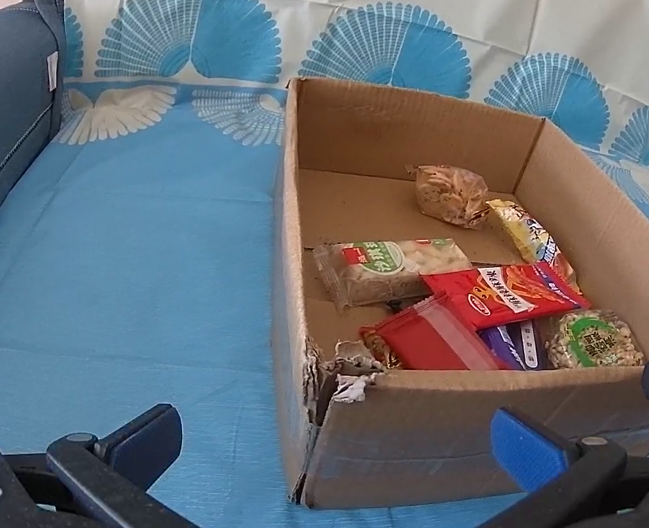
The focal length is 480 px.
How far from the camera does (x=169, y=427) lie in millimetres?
119

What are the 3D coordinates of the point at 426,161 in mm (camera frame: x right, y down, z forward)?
(106, -109, 485)

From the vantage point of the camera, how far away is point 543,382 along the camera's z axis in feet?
0.60

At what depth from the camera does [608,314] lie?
32.4cm

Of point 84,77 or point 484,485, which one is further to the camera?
point 84,77

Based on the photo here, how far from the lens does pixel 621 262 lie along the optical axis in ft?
1.13

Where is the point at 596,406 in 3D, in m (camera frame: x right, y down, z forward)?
(0.138, 0.070, 0.204)

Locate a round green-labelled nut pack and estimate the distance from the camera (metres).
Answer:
[594,341], 0.305 metres

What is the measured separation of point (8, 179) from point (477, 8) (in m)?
0.68

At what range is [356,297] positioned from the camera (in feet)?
1.10

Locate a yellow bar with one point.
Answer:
(526,236)

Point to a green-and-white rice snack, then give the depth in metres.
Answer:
[392,268], 0.343 metres

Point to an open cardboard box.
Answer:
(480, 430)

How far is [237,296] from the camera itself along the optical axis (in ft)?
1.23

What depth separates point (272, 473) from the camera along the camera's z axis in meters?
0.26

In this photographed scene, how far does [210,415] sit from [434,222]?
0.901 feet

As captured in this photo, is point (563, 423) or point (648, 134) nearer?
point (563, 423)

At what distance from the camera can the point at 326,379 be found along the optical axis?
0.572 feet

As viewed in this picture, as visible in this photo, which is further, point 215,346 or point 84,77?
point 84,77

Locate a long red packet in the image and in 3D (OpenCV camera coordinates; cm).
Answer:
(507,292), at (13.9, 2.1, 34.3)

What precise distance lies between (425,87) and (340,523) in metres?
0.63

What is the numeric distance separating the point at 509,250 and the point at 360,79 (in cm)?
37.2
